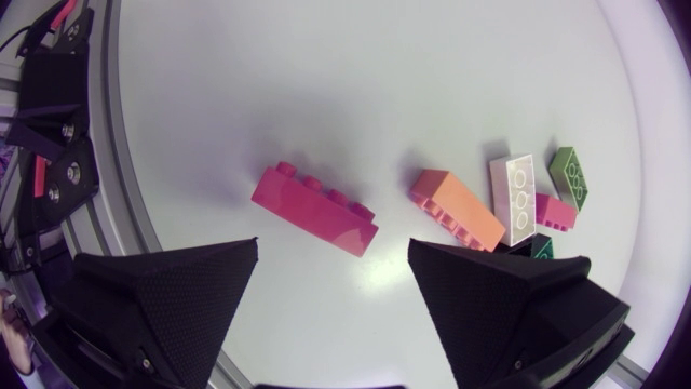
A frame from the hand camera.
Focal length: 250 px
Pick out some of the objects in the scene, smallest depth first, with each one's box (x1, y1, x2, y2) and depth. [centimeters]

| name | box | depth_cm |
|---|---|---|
| orange toy brick | [410, 170, 505, 252] | 12.2 |
| white toy brick | [490, 155, 537, 246] | 14.2 |
| teal toy brick | [493, 233, 554, 259] | 14.9 |

